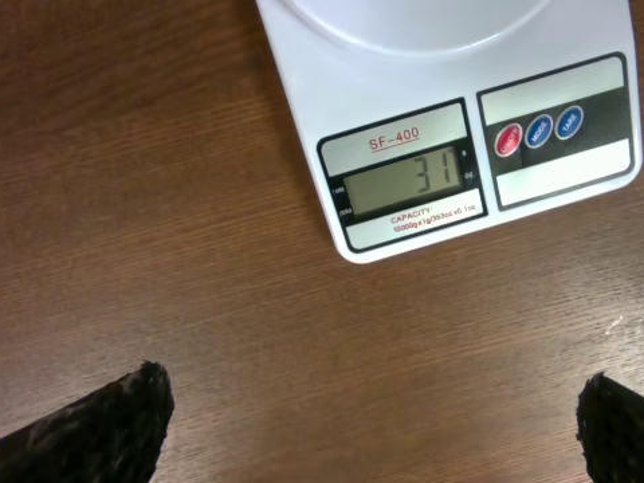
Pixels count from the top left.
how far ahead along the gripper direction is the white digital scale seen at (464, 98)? 12.8 cm.
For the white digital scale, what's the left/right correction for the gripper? Right by 3.6 cm.
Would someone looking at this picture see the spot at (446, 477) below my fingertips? Yes.
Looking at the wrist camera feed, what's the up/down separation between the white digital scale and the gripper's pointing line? Up by 4.5 cm.
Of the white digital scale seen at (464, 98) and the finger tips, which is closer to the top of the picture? The white digital scale seen at (464, 98).
